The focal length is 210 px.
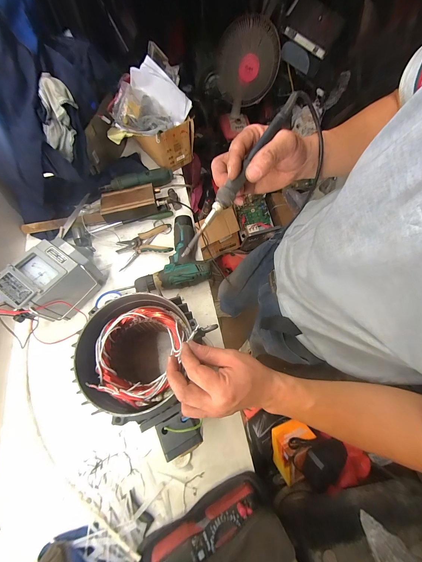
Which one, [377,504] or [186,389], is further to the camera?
[377,504]

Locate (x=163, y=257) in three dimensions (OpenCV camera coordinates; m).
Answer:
(-0.132, -0.063, 0.584)

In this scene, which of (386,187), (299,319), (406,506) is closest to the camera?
(386,187)

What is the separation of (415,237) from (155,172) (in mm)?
654

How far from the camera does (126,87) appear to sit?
53.8 cm

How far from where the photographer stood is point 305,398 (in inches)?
10.65

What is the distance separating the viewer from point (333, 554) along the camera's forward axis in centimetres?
38.3

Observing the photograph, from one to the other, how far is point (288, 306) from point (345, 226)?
16.3 cm

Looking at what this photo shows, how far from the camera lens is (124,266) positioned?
560mm

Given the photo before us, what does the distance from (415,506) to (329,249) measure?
612 mm

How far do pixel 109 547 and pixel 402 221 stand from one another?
0.626 meters

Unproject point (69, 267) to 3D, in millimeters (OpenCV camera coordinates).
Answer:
(-281, -26, 418)

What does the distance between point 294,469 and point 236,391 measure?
562mm

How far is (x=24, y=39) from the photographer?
1.310ft

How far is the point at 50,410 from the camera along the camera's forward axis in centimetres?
43.2

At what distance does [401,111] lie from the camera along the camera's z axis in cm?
21.7

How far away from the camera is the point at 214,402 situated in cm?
24.2

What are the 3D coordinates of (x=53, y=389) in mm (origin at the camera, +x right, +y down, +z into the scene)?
(-337, 233, 448)

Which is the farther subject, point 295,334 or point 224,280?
point 224,280

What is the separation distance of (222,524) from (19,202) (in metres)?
0.827

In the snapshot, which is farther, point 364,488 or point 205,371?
point 364,488

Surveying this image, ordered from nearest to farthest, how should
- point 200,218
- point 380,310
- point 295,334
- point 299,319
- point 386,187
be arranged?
point 386,187 → point 380,310 → point 299,319 → point 295,334 → point 200,218

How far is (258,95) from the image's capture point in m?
1.510
